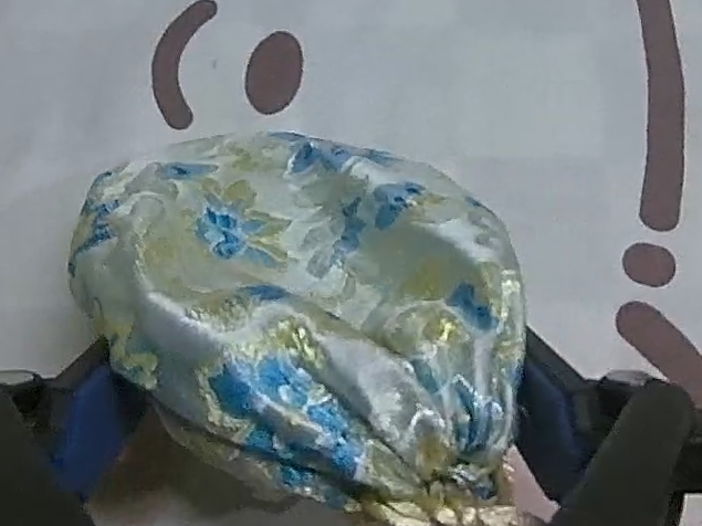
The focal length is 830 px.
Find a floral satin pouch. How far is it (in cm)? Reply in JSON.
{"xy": [302, 304], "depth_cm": 12.6}
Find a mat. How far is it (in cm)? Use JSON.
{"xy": [544, 4], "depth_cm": 22.9}
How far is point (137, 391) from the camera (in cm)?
13.4
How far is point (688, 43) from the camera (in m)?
0.23
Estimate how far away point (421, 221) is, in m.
0.13
